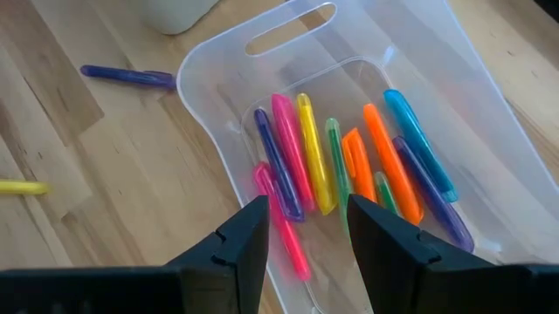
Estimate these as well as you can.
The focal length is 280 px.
To place the yellow marker at pixel (12, 187) at the yellow highlighter at pixel (325, 197), the robot would have to move it horizontally to the right in the image.
To place the purple highlighter at pixel (293, 213) at the orange marker at pixel (412, 212), the robot would have to move it horizontally to the right in the image.
